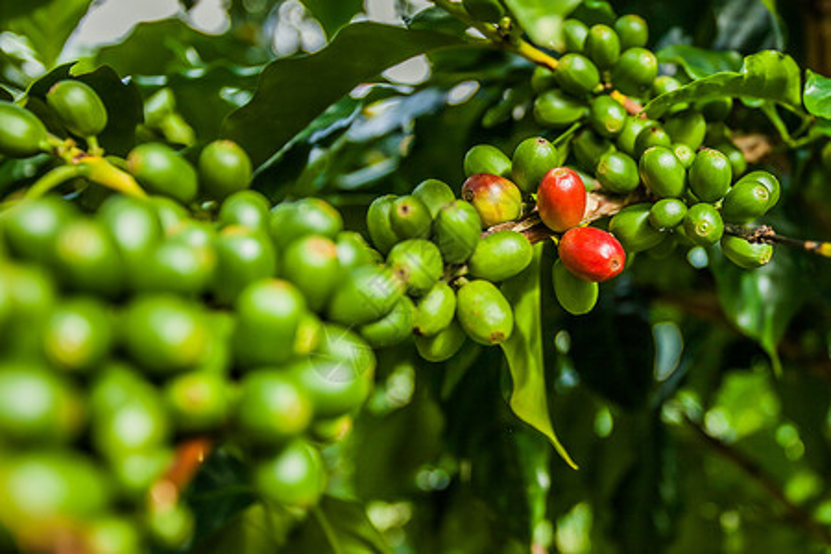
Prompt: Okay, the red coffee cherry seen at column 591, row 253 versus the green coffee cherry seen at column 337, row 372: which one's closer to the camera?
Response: the green coffee cherry

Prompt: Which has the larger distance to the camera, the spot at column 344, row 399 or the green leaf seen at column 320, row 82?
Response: the green leaf seen at column 320, row 82

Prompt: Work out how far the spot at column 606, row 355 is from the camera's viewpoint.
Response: 15.9 inches

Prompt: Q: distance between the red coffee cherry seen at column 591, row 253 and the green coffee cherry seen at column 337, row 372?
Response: 2.9 inches

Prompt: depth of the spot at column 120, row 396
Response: 7.1 inches

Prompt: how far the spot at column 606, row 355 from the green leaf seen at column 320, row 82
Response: 5.9 inches

